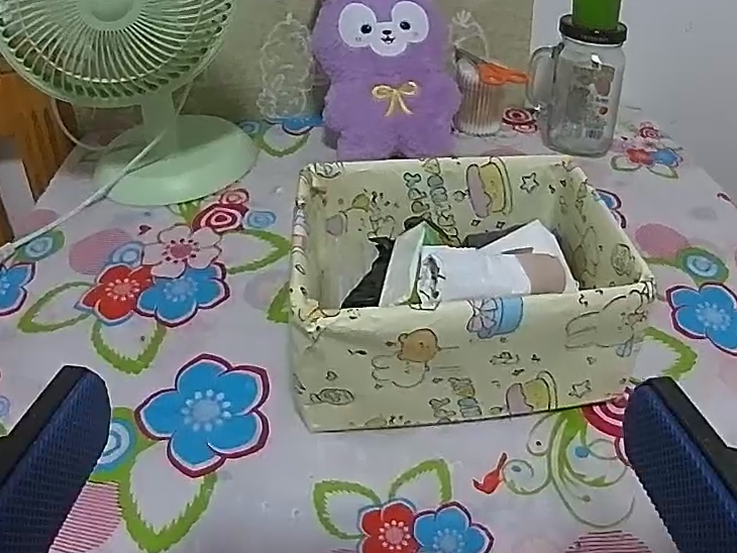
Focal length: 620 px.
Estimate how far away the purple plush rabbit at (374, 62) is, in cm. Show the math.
True span ≈ 12.5 cm
Opposite edges: (325, 71), (446, 51)
Span in pixels = √((446 − 325)² + (71 − 51)²) = 123 px
Distance = focal length × true span ÷ span in pixels = 620 × 12.5 ÷ 123 = 63.0 cm
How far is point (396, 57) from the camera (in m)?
0.598
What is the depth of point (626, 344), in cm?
32.3
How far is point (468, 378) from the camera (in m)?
0.321
